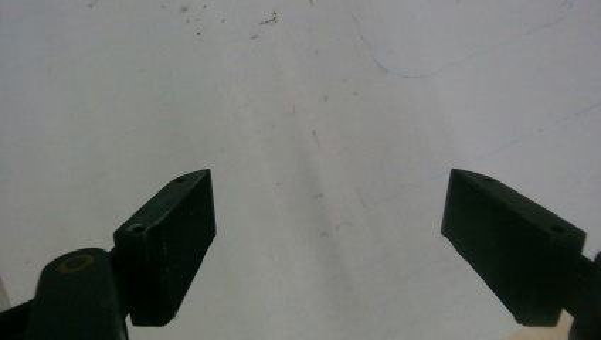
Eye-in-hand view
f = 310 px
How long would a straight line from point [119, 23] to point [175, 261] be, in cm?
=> 22.7
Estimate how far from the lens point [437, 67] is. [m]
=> 0.230
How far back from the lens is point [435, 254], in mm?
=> 219
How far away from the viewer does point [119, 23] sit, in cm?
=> 22.6
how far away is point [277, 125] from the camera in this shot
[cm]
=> 22.3
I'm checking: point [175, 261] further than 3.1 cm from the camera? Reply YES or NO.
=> YES
